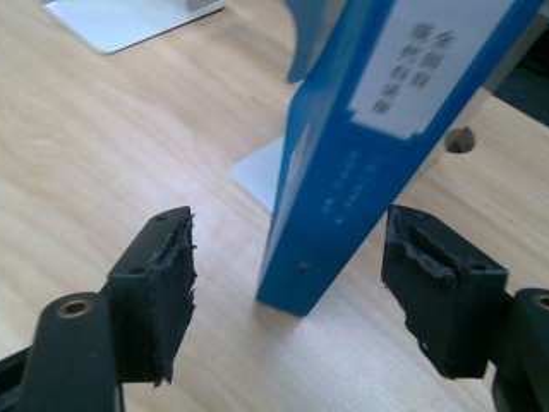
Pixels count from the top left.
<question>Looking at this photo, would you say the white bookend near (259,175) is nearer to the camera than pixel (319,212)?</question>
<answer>no</answer>
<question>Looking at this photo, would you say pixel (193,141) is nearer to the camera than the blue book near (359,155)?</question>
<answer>no</answer>
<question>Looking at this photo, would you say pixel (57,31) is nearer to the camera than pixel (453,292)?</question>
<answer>no</answer>
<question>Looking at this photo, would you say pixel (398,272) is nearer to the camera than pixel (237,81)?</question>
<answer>yes</answer>
